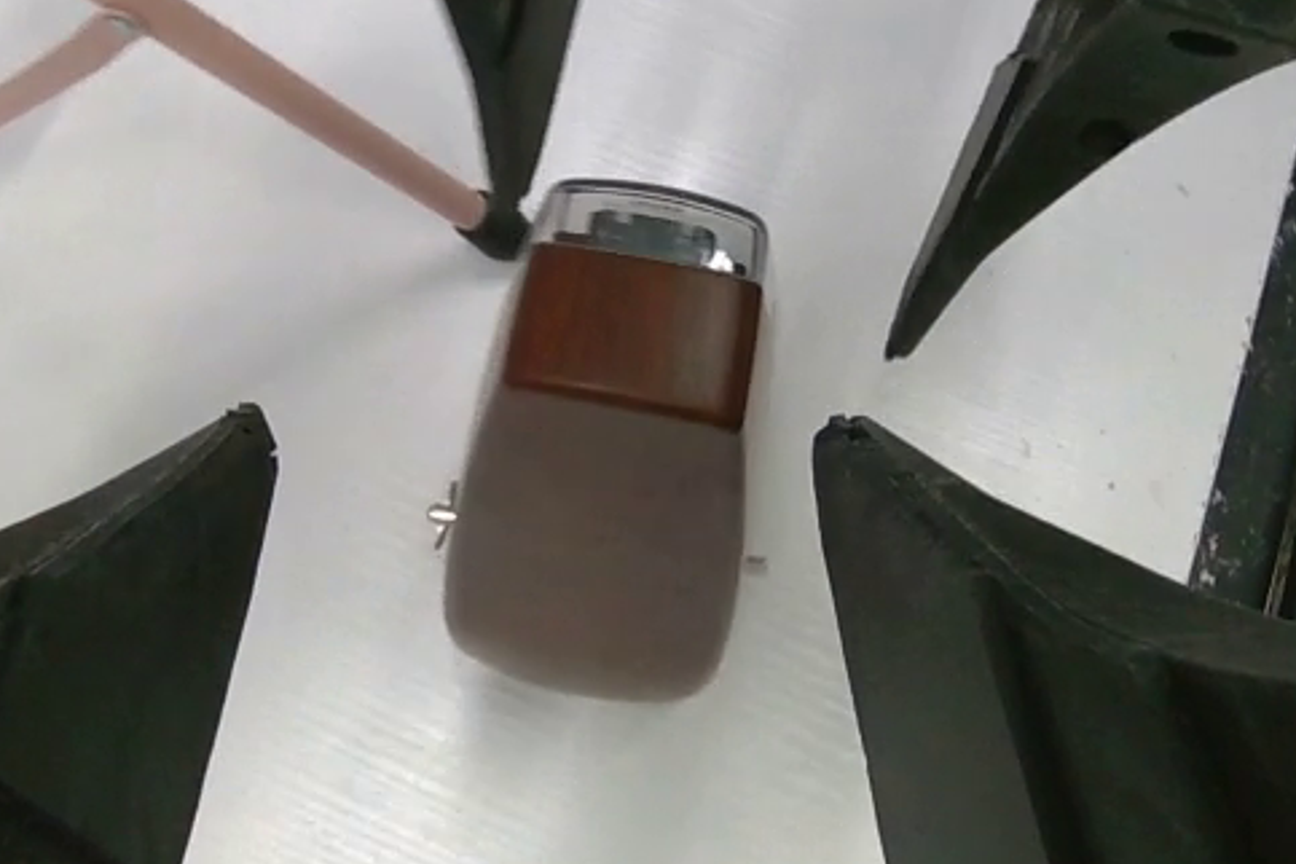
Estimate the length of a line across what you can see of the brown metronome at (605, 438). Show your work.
Actual size ≈ 4.3 cm
Opposite edges: (478, 421), (741, 457)
Apparent size = √((741 − 478)² + (457 − 421)²) = 265 px
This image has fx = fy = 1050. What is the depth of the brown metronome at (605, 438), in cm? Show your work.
Distance = focal length × actual size / apparent size = 1050 × 4.3 / 265 = 17.0 cm
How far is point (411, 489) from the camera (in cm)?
35.0
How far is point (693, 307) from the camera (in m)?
0.16
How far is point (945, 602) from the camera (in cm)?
9.9
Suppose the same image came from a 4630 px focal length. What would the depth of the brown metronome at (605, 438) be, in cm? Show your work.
Distance = focal length × actual size / apparent size = 4630 × 4.3 / 265 = 75.1 cm
